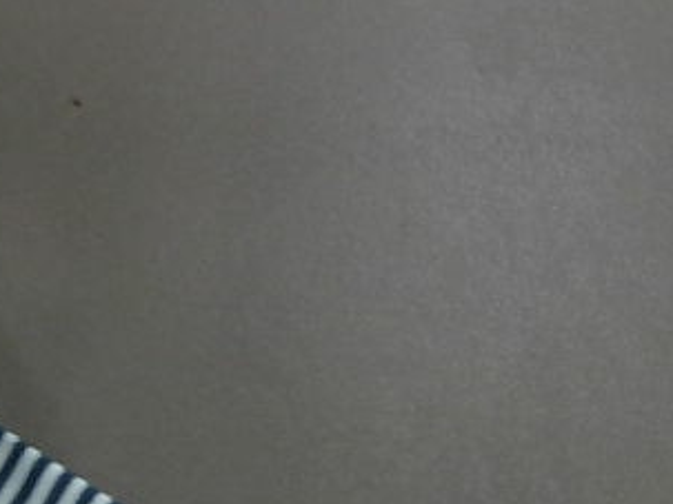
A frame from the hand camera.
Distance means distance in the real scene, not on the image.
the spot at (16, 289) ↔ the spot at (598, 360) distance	13.5 centimetres
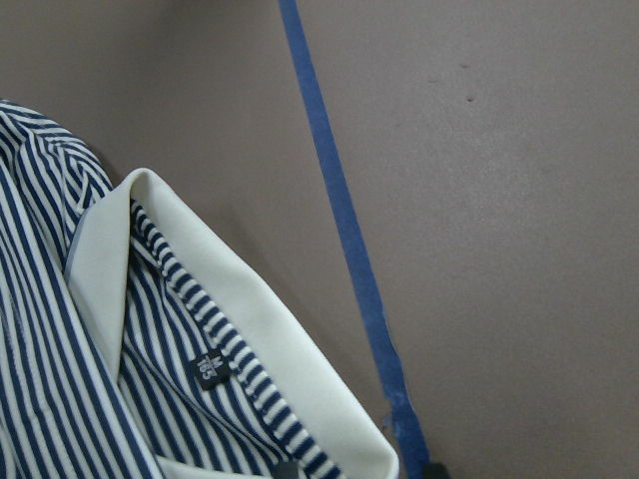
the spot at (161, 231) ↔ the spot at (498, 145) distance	15.9 centimetres
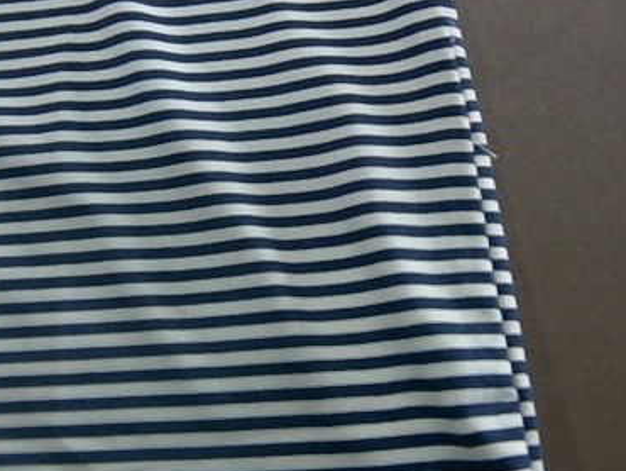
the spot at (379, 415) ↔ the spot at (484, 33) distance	10.8 centimetres
